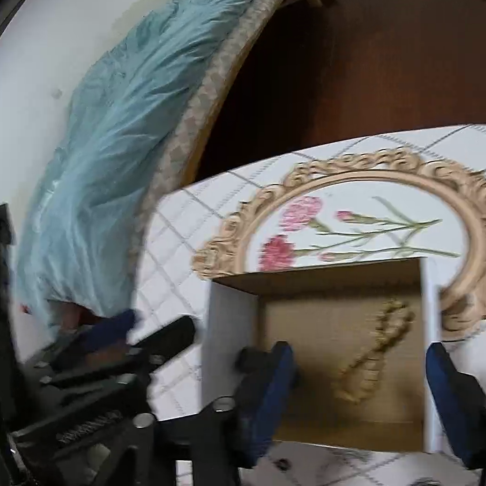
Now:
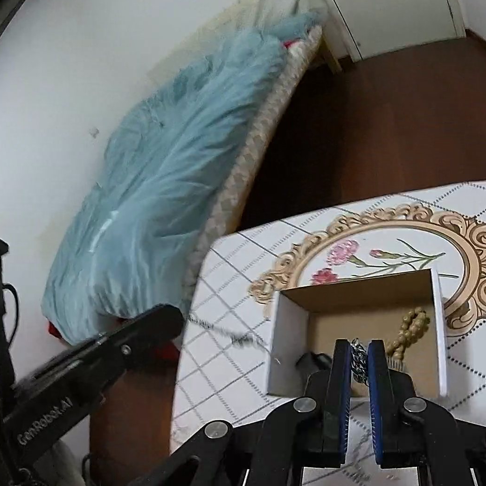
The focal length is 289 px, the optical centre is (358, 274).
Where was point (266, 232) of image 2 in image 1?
[212, 187]
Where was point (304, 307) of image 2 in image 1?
[250, 291]
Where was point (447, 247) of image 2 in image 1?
[444, 212]
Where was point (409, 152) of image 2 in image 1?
[393, 89]
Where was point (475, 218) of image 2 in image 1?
[483, 173]
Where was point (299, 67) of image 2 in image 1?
[271, 0]
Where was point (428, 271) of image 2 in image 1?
[420, 260]
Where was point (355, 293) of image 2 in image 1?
[312, 281]
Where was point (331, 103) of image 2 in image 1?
[308, 38]
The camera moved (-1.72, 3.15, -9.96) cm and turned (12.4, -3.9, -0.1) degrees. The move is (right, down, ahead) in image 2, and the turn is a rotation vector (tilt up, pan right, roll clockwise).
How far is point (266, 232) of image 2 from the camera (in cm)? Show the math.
Match in image 1: (212, 187)
Lens distortion: too large to triangulate
Estimated depth ≈ 48.4 cm
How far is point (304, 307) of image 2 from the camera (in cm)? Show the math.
Match in image 1: (250, 291)
Lens distortion: too large to triangulate
Estimated depth ≈ 35.4 cm
